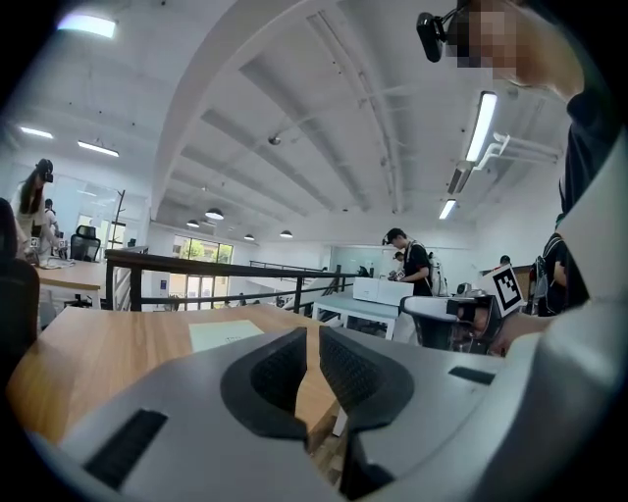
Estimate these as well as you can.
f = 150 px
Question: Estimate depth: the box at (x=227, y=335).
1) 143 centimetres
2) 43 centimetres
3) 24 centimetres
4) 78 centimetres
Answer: 2) 43 centimetres

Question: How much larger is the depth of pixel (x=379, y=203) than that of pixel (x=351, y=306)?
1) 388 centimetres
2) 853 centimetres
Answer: 1) 388 centimetres

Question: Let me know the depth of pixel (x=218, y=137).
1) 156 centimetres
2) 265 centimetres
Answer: 2) 265 centimetres

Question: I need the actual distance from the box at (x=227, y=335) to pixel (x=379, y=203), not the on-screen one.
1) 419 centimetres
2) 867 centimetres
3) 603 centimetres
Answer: 3) 603 centimetres

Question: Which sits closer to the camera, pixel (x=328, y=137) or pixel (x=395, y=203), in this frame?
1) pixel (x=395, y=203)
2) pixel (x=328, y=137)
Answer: 2) pixel (x=328, y=137)

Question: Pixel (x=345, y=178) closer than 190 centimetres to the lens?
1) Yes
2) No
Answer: 2) No

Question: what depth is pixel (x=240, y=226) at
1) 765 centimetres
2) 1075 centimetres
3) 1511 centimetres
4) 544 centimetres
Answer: 1) 765 centimetres

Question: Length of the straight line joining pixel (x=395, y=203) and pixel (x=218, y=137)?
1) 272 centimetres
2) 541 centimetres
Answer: 2) 541 centimetres

